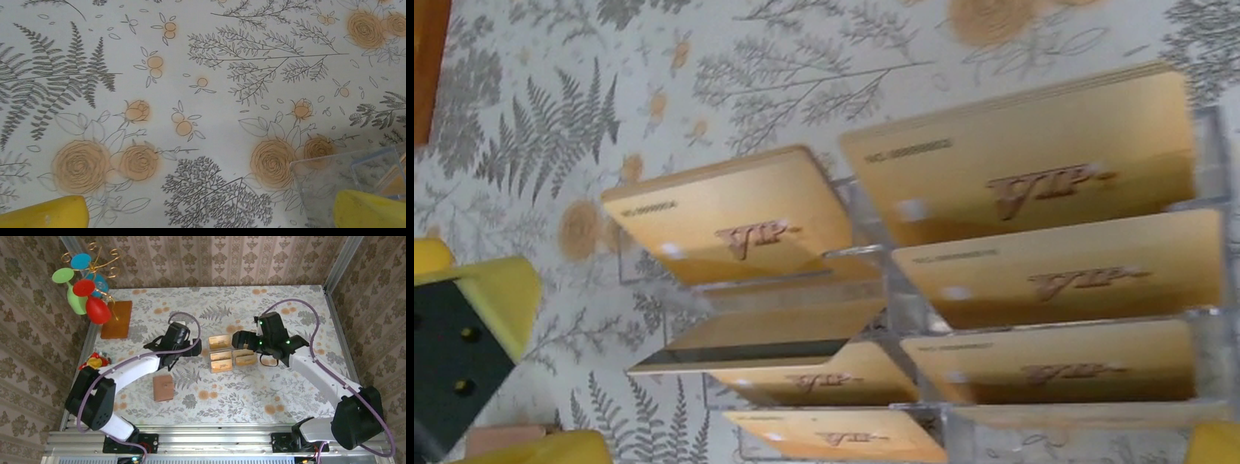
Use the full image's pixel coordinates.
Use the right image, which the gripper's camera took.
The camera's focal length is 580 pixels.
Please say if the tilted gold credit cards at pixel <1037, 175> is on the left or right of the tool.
Going by the photo, right.
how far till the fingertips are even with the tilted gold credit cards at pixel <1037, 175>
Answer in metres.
0.075m or so.
